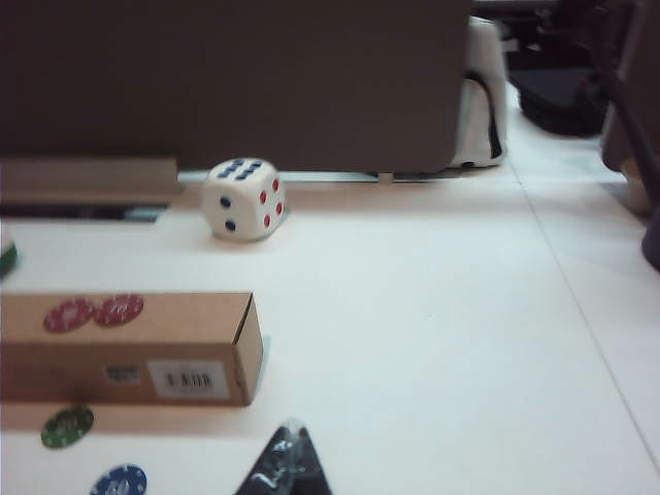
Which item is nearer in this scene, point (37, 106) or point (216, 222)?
point (216, 222)

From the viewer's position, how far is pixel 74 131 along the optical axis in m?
0.743

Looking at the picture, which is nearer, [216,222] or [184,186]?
[216,222]

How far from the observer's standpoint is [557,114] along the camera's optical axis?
866 millimetres

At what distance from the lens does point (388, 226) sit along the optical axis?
619 mm

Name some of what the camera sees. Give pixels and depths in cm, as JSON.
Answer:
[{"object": "green chip", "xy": [67, 425], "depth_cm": 37.8}, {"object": "large die", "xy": [244, 199], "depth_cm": 56.7}, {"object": "box", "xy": [125, 356], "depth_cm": 36.6}]

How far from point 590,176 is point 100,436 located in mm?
714

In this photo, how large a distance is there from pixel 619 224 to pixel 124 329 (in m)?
0.577

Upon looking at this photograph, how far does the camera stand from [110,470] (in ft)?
1.121

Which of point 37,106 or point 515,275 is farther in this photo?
point 37,106

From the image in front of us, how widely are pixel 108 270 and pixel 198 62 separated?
0.312 meters

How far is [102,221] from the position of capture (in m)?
0.675

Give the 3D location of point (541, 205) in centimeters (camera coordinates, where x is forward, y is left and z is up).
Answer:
(64.6, -28.2, 5.5)

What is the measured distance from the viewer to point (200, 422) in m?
0.374

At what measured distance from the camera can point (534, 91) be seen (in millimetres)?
938

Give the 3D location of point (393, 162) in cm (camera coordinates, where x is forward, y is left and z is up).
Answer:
(70.5, -8.6, 12.6)

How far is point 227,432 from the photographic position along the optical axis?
0.364 metres

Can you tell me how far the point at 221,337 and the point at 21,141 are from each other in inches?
25.04
